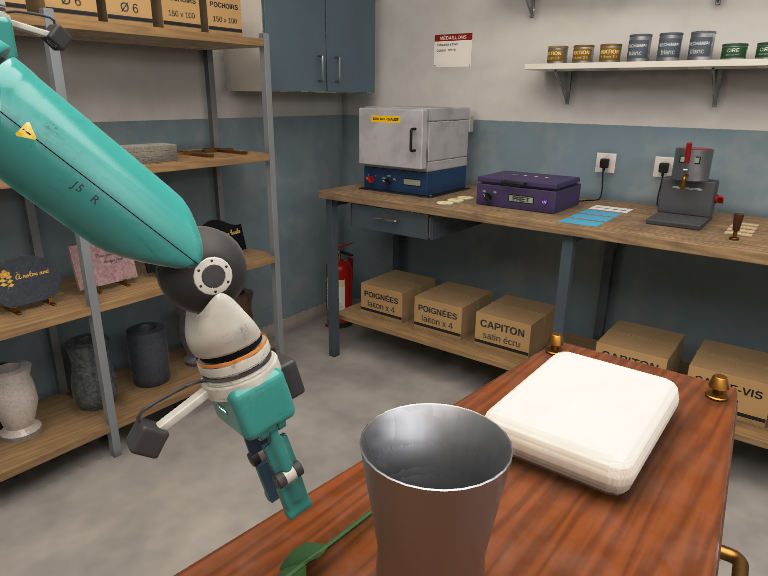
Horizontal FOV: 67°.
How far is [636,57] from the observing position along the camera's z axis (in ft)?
7.255

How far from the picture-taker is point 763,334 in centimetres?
232.4

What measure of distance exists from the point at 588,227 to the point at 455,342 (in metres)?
0.861

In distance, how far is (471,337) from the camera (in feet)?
8.835

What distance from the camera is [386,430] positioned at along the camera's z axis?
499 mm

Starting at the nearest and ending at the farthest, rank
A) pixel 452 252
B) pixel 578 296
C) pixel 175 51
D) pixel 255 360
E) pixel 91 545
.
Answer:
pixel 255 360 → pixel 91 545 → pixel 175 51 → pixel 578 296 → pixel 452 252

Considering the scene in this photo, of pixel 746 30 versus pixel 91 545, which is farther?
pixel 746 30

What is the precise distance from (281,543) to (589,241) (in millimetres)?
2341

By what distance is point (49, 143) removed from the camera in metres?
0.381

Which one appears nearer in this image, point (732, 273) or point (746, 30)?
point (746, 30)

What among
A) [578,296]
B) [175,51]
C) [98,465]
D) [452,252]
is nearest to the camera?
[98,465]

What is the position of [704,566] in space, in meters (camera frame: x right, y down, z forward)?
(0.331, 0.288, 0.598)

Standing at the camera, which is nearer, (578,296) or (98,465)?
(98,465)

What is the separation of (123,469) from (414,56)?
231.5 cm

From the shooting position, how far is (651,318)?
2573mm

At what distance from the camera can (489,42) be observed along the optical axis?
2.709 m

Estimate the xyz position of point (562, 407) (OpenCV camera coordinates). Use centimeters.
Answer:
(24.2, 16.2, 78.3)

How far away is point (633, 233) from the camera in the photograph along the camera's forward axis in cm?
194.0

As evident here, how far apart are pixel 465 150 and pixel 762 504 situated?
1.834 metres

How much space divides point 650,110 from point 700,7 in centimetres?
39.4

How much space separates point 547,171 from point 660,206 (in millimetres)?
625

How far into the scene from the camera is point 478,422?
0.496 m

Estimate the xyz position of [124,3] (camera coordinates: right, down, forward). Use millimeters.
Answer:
(-855, -937, 1907)
